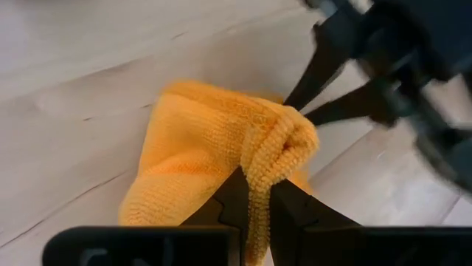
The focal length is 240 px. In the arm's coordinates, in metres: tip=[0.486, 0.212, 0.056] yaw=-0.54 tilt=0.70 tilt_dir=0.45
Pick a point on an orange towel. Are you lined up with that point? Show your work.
Orange towel: pixel (274, 144)
Going straight down, the gripper lands at: (257, 175)
Offset right in the image ≈ -0.003 m
Offset up in the image ≈ 0.011 m
Image right, in the arm's axes = (cos(yaw), sin(yaw)) = (cos(-0.54), sin(-0.54)) = (0.858, -0.514)
Image up, in the arm's axes = (-sin(yaw), cos(yaw)) = (0.514, 0.858)
Move = offset right × image right + offset up × image up = -0.003 × (0.858, -0.514) + 0.011 × (0.514, 0.858) = (0.003, 0.011) m
New position = tip + move = (0.486, 0.212) + (0.003, 0.011) = (0.489, 0.223) m
Length of the move = √(0.003² + 0.011²) = 0.011 m
Lined up (within 0.02 m)? 0.011 < 0.02, so yes
